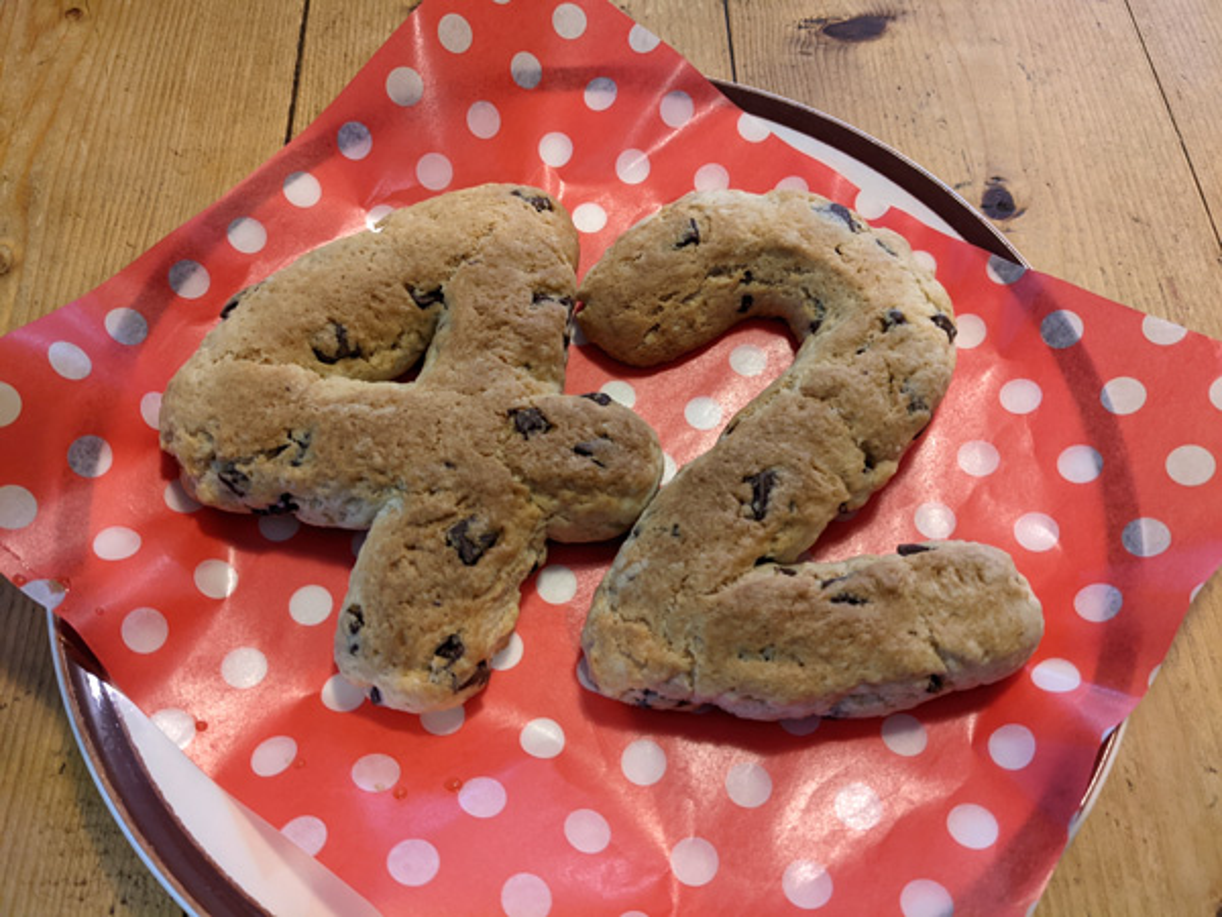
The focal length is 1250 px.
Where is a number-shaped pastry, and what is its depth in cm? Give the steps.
Pixel: (791, 477)
Edges: (742, 192), (827, 714)
Span in pixels = √((827 - 742)² + (714 - 192)²) = 529 px
Real span ≈ 13.0 cm
Depth = focal length × real span / span in pixels = 1250 × 13.0 / 529 = 30.7 cm
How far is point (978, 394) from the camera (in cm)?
34.1
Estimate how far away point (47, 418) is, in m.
0.32
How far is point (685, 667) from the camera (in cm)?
29.7
